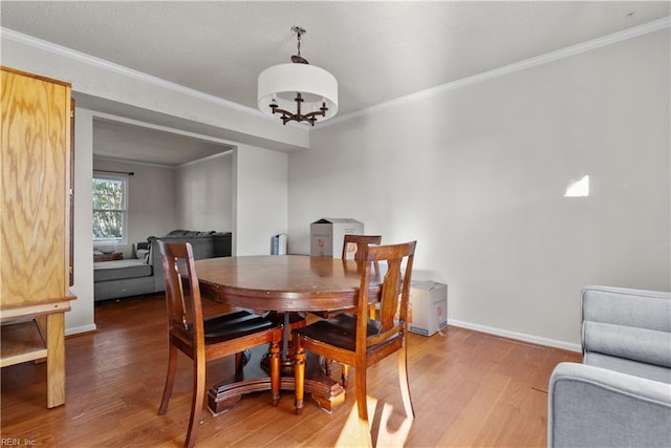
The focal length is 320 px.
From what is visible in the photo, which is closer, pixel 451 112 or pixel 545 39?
pixel 545 39

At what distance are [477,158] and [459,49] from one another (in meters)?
0.99

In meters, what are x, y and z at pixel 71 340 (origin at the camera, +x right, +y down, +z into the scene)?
(-2.35, 1.04, 2.82)

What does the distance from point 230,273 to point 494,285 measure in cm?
241

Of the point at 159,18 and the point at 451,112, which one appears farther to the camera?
the point at 451,112

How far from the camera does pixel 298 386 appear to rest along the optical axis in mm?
1754

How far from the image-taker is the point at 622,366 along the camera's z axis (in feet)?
4.65

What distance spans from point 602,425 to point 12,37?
393cm

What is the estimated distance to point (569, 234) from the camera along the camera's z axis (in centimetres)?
259

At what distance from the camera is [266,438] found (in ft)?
5.03

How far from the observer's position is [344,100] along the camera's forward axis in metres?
3.66

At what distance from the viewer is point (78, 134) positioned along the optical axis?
119 inches

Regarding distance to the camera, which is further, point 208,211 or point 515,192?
point 208,211

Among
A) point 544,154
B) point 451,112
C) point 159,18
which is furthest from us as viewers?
point 451,112

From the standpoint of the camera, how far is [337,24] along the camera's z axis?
2266mm

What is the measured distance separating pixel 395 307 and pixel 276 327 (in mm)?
678

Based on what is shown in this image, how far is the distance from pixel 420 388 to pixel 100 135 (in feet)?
18.9

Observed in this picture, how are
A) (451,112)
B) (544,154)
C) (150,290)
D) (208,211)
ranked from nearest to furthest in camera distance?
(544,154) < (451,112) < (150,290) < (208,211)

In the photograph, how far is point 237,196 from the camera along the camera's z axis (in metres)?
4.37

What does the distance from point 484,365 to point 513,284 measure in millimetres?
887

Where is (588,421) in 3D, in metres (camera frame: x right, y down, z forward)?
(0.61, 0.47, 0.76)

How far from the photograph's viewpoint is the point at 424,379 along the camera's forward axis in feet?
6.99

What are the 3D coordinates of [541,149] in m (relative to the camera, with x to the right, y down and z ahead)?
(1.77, -0.64, 2.72)
